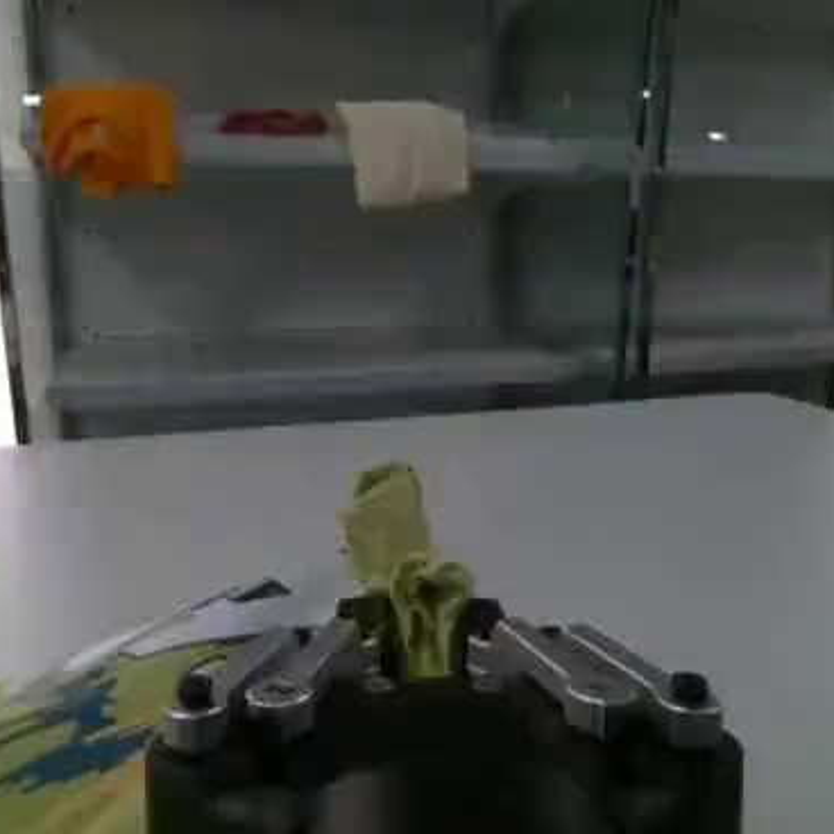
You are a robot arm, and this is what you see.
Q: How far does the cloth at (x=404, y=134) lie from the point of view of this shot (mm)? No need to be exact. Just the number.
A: 1166
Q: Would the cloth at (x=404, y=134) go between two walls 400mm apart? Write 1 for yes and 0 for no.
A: 1
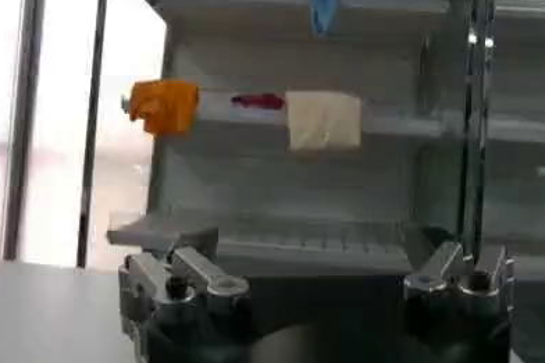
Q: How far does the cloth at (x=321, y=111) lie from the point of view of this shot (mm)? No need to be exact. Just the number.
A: 1236
